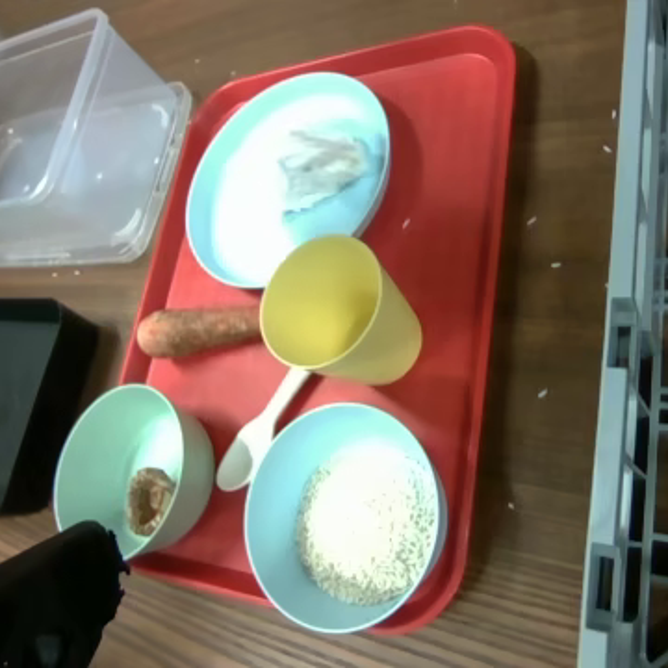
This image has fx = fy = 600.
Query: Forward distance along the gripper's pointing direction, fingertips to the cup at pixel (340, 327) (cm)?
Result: 27.1cm
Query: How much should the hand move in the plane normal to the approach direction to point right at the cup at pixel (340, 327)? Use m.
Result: left by 0.038m, down by 0.082m
